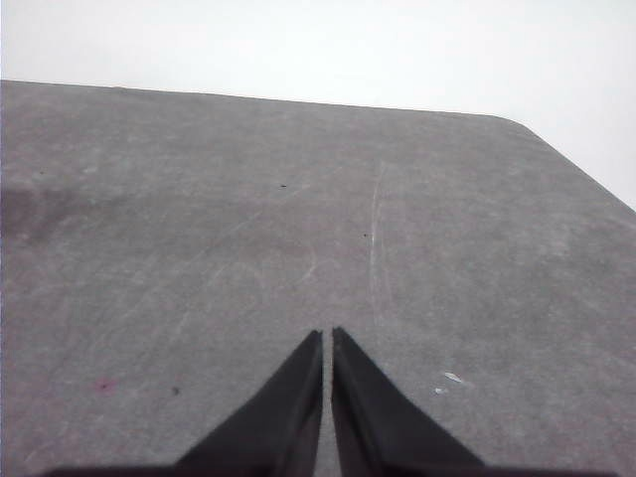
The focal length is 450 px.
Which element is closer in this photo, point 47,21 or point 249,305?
point 249,305

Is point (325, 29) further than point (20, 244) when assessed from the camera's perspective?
Yes

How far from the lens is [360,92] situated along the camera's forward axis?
0.68 metres

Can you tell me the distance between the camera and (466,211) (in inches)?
17.60

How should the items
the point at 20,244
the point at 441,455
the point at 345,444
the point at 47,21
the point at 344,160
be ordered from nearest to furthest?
1. the point at 441,455
2. the point at 345,444
3. the point at 20,244
4. the point at 344,160
5. the point at 47,21

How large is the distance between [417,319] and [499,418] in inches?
3.17

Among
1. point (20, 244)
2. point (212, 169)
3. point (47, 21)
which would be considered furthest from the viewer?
point (47, 21)

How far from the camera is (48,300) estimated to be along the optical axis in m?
0.28

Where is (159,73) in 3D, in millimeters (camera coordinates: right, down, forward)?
(-244, -239, 659)

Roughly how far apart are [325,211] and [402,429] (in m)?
0.35

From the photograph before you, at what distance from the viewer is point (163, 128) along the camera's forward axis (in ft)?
1.80

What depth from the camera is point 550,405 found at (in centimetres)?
25.7

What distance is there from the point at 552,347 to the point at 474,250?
0.11m

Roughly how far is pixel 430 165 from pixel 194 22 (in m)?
0.38

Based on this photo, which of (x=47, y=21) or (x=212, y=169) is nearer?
(x=212, y=169)

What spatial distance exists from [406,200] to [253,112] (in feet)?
0.95

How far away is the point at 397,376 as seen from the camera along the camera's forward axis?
26.3 cm

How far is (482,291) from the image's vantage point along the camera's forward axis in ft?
1.11

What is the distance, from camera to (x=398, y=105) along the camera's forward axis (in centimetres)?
70.3

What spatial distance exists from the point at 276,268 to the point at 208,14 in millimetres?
451

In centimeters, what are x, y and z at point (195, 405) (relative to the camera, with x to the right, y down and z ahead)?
(-6.8, 8.7, 23.3)

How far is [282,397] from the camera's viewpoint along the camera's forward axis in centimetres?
8.7

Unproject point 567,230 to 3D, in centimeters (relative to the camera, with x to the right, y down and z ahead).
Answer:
(23.3, -0.7, 43.6)
